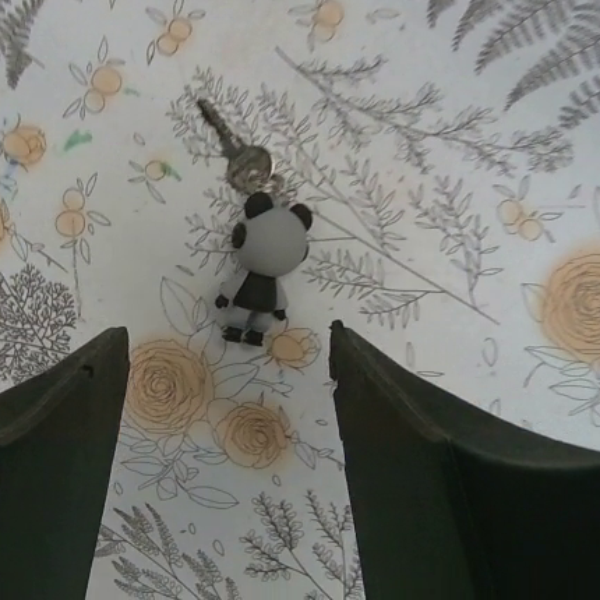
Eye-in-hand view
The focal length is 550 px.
Which side should the gripper move toward to increase its distance from the small panda charm?
left

If the gripper travels 39 mm the way it's pointing, do its fingertips pass the point level with the key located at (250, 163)?
no

Determine whether a 70 mm forward translation of the gripper moves the fingertips beyond the point level with the small panda charm.
yes

Is the miss distance between the gripper's straight path and the key at most 30 mm?
yes

